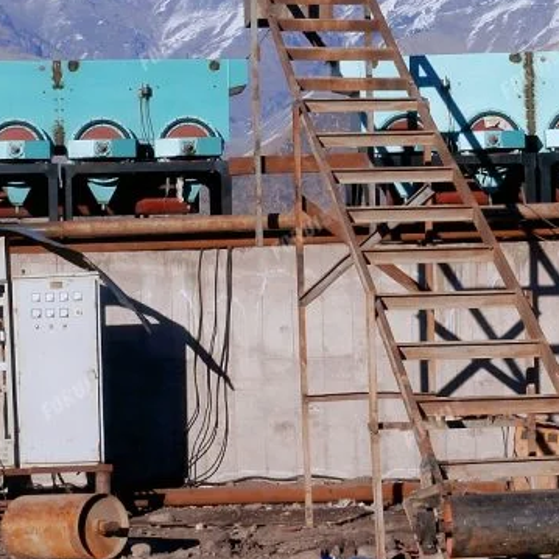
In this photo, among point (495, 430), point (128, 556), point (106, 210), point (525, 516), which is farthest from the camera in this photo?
point (106, 210)

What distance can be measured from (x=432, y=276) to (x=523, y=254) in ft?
4.52

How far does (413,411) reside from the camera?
39.9 ft

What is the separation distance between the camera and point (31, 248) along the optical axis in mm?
16838

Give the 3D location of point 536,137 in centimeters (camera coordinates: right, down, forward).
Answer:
(268, -148, 1891)

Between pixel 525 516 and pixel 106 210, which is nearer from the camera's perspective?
pixel 525 516

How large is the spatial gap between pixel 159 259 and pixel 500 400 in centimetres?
501

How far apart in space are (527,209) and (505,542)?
600 cm

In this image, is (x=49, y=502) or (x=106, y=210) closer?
(x=49, y=502)

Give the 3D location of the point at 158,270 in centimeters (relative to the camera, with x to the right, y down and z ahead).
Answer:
(-111, -9, 1661)

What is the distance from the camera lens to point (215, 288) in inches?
651

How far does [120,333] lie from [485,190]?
4.54m

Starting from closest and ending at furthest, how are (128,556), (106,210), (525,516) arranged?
(525,516) < (128,556) < (106,210)

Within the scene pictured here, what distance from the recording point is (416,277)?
53.4 feet

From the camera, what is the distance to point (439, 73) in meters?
18.7

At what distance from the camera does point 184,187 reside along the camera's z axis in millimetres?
19463

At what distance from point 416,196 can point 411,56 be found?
3.38 meters

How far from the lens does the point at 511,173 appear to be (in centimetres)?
1928

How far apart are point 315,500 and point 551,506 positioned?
5110 mm

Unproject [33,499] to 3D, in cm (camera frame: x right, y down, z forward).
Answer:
(-188, 168, 1397)

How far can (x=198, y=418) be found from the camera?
54.1ft

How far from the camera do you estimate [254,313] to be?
16.5 m

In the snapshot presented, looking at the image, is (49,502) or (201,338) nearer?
(49,502)
